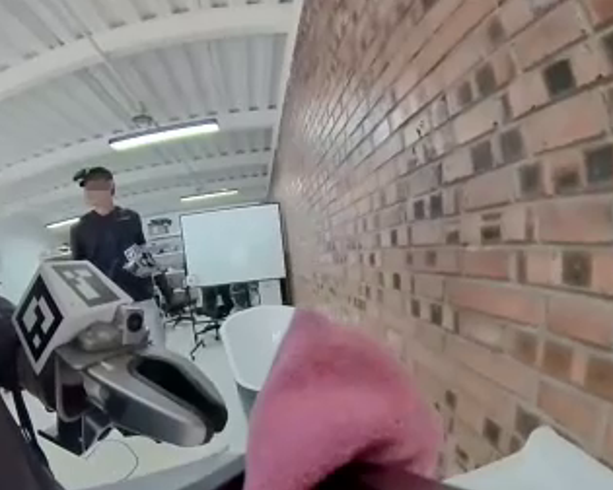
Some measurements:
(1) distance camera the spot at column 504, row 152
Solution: 0.427 m
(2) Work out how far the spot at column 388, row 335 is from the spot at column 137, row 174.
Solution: 4.926 m
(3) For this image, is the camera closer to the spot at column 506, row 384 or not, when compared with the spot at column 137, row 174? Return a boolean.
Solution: true
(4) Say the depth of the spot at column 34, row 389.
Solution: 0.157 m
